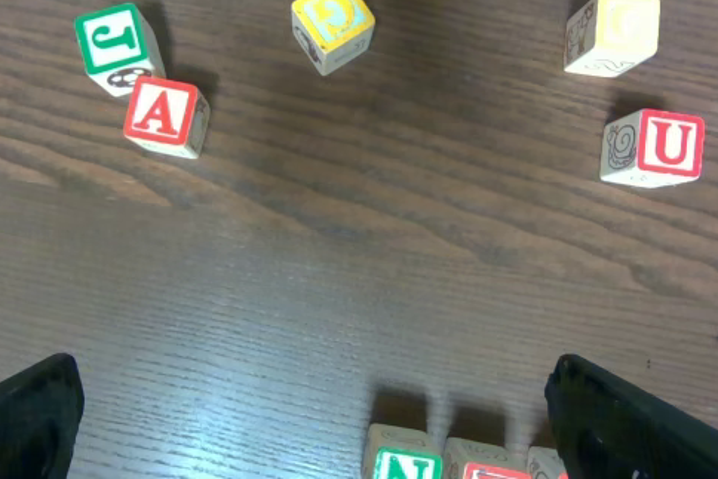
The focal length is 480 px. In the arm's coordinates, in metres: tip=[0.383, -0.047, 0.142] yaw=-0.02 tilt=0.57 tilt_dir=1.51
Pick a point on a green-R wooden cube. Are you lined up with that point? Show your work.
Green-R wooden cube: pixel (401, 456)
Where the gripper would land: (301, 312)
Offset right in the image ≈ 0.044 m
Offset up in the image ≈ -0.059 m
Image right, in the arm's axes = (cos(yaw), sin(yaw)) = (cos(-0.02), sin(-0.02)) = (1.000, -0.020)
Image up, in the arm's axes = (-sin(yaw), cos(yaw)) = (0.020, 1.000)
Move = offset right × image right + offset up × image up = 0.044 × (1.000, -0.020) + (-0.059) × (0.020, 1.000) = (0.043, -0.060) m
New position = tip + move = (0.383, -0.047) + (0.043, -0.060) = (0.426, -0.107) m
Length of the move = √(0.043² + (-0.060)²) = 0.074 m
Lined up (within 0.02 m)? 0.074 ≥ 0.02, so no
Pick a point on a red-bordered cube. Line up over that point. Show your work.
Red-bordered cube: pixel (166, 117)
Where the gripper would land: (301, 312)
Offset right in the image ≈ -0.064 m
Offset up in the image ≈ 0.091 m
Image right, in the arm's axes = (cos(yaw), sin(yaw)) = (cos(-0.02), sin(-0.02)) = (1.000, -0.020)
Image up, in the arm's axes = (-sin(yaw), cos(yaw)) = (0.020, 1.000)
Move = offset right × image right + offset up × image up = -0.064 × (1.000, -0.020) + 0.091 × (0.020, 1.000) = (-0.062, 0.092) m
New position = tip + move = (0.383, -0.047) + (-0.062, 0.092) = (0.321, 0.045) m
Length of the move = √((-0.062)² + 0.092²) = 0.111 m
Already lined up (within 0.02 m)? 0.111 ≥ 0.02, so no
